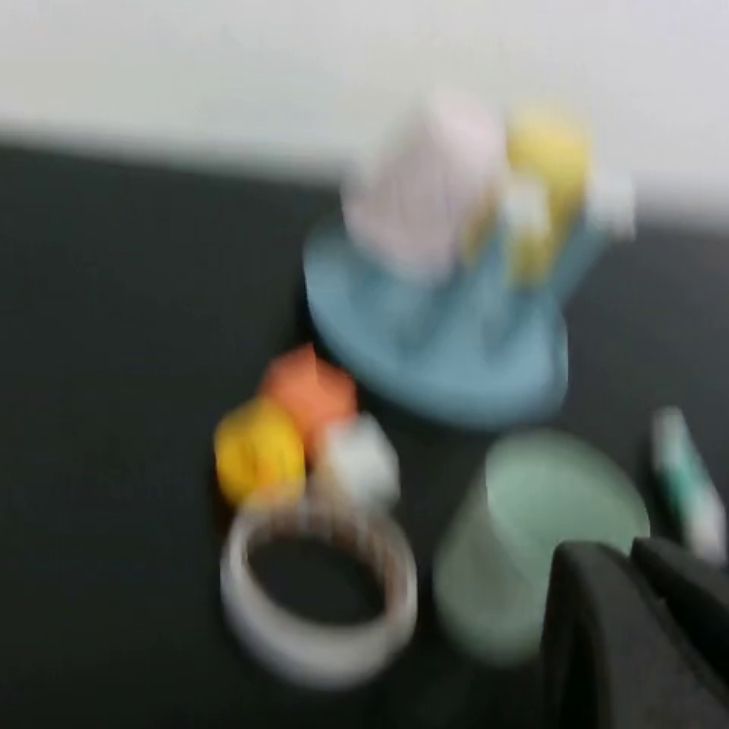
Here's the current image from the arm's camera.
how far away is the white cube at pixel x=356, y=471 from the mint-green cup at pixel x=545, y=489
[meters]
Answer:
0.097m
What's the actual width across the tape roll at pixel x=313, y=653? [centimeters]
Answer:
9.9cm
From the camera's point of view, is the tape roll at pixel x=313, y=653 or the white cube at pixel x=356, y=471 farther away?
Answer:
the white cube
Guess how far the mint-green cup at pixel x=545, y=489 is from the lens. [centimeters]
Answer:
47.3cm
